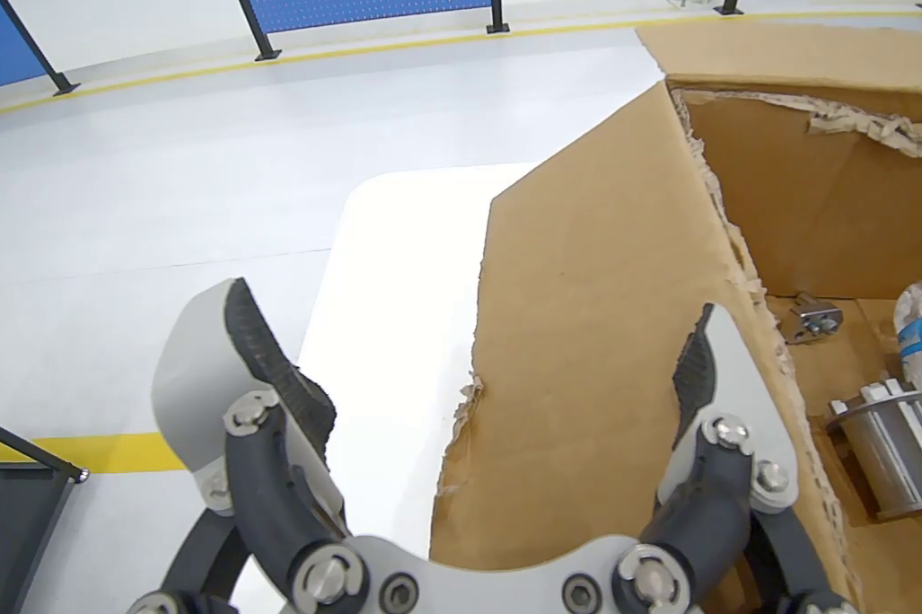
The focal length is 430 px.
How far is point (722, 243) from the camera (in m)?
0.127
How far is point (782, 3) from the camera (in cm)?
266.9
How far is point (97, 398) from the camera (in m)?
1.129
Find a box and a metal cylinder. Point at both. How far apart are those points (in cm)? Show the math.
Box: at (848, 166), depth ~ 23.5 cm
Metal cylinder: at (884, 423), depth ~ 21.4 cm
Difference in the image plane ~ 14.0 cm
Depth difference = 23.5 - 21.4 = 2.1 cm
Total distance = sqrt(difference in the image plane**2 + depth difference**2) = sqrt(14.0**2 + 2.1**2) = 14.2 cm
